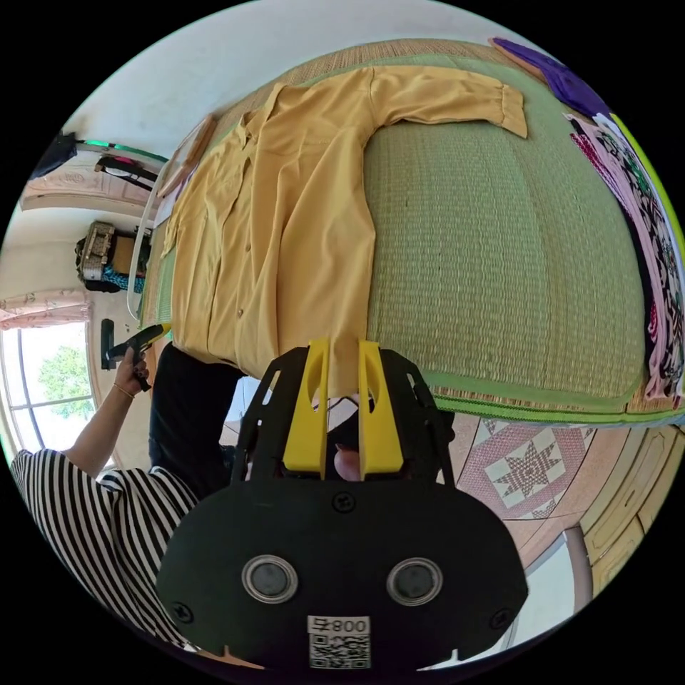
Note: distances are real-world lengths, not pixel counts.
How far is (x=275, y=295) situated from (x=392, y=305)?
140 millimetres

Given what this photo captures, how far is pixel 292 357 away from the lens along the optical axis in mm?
99

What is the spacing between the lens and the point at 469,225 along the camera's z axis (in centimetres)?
14.9

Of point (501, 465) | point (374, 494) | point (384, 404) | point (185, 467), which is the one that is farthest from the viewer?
point (501, 465)

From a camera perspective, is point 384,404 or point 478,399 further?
point 478,399

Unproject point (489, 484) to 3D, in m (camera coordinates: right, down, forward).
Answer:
(0.597, 0.561, 0.583)

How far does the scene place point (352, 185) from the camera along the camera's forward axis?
0.18m

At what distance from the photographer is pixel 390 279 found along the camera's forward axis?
0.606 feet

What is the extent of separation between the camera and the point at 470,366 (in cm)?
15.5

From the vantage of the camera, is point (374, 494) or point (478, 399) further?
point (478, 399)

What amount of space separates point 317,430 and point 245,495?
34 mm

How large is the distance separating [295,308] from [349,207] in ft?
0.43

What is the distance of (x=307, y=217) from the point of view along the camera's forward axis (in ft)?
0.70

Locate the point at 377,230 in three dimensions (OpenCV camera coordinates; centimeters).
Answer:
(3.3, -12.5, 18.8)

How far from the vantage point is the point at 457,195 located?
0.492 ft

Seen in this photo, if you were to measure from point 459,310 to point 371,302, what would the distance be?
0.08m

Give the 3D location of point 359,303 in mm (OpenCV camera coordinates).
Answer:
(13, -44, 189)

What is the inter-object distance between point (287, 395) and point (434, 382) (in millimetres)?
138

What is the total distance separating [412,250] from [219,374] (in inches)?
19.42

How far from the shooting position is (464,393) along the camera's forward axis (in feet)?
0.52

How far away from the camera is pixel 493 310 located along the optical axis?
14.6 centimetres

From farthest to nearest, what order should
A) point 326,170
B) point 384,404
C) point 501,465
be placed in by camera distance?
point 501,465, point 326,170, point 384,404

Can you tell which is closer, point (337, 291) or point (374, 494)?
point (374, 494)
